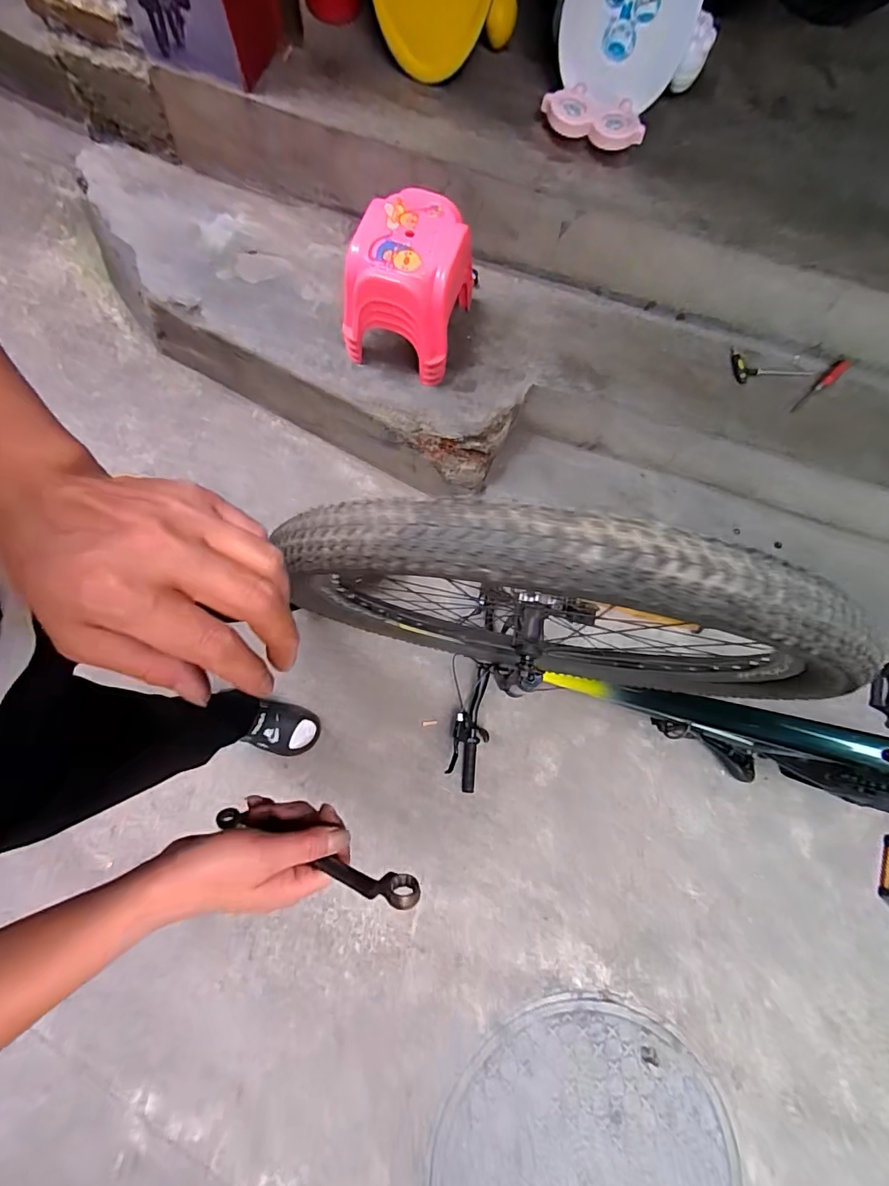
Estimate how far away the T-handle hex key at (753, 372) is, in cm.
122.9
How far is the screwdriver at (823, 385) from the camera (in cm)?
123.8
